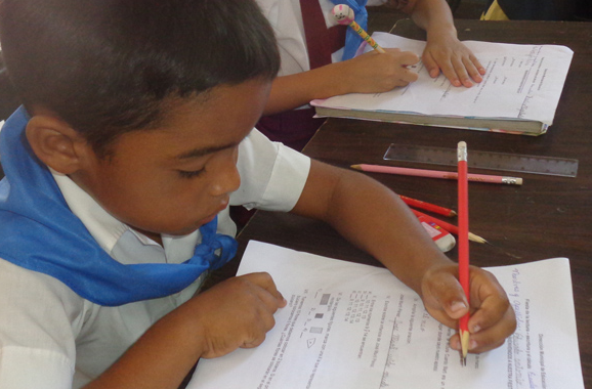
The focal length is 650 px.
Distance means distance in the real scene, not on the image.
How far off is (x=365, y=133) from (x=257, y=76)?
0.41m

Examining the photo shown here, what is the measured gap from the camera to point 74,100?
2.04 feet

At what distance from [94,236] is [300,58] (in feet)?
2.41

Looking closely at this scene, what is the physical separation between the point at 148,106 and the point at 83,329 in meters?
0.31

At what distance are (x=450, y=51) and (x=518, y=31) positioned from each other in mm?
258

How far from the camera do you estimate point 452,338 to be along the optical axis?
2.13 ft

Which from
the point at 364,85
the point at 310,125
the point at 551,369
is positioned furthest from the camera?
the point at 310,125

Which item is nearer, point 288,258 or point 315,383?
point 315,383

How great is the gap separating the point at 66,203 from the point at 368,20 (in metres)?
1.21

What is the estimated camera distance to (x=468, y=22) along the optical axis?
141 centimetres

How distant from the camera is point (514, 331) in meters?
0.65

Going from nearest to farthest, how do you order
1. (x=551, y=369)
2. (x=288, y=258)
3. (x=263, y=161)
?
1. (x=551, y=369)
2. (x=288, y=258)
3. (x=263, y=161)

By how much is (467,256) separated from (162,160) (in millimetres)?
330

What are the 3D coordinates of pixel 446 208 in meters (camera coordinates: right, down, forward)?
(0.20, 0.02, 0.85)

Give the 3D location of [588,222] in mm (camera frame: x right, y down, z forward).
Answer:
(358, 34, 795)

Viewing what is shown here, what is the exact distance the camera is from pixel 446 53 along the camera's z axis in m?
1.18

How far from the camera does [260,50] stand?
0.67m

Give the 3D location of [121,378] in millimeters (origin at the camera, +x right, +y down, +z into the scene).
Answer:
(-169, 177, 637)

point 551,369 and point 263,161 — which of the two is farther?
point 263,161

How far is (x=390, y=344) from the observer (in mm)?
657

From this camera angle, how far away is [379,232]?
792mm

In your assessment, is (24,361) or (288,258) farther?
(288,258)

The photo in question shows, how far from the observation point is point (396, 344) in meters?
0.66
